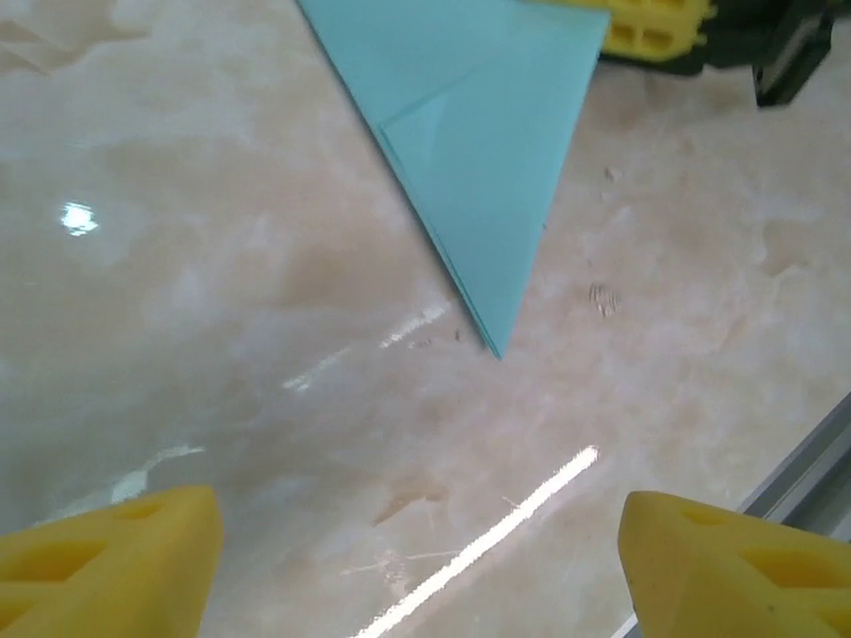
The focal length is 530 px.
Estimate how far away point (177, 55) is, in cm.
18.0
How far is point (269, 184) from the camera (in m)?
0.181
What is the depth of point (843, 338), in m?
0.251
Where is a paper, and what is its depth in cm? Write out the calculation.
Pixel: (486, 146)
Edges: (397, 180), (593, 71)
Size in the image = √((593 − 397)² + (180 − 71)²) = 224 px
Physical size ≈ 8.0 cm
Distance = focal length × physical size ÷ size in the image = 530 × 8.0 ÷ 224 = 18.9 cm
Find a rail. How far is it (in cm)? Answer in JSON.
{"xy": [810, 465], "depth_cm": 23.1}
